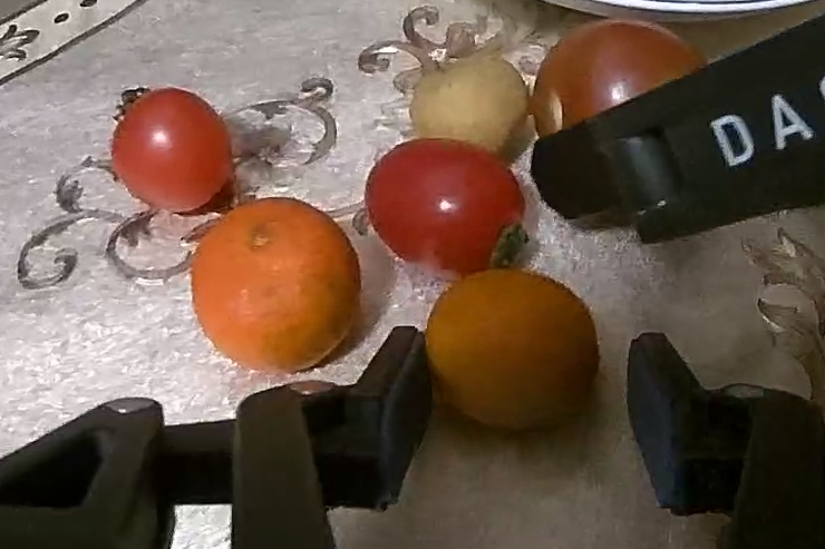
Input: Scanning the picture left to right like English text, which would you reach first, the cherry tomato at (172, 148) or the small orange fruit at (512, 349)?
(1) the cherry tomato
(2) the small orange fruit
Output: (1)
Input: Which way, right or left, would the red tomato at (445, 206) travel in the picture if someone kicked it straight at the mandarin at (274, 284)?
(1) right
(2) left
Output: (2)
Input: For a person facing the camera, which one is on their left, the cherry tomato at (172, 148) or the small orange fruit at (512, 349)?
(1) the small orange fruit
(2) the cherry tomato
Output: (1)
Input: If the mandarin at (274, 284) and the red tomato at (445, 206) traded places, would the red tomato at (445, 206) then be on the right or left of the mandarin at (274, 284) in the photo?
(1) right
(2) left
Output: (2)
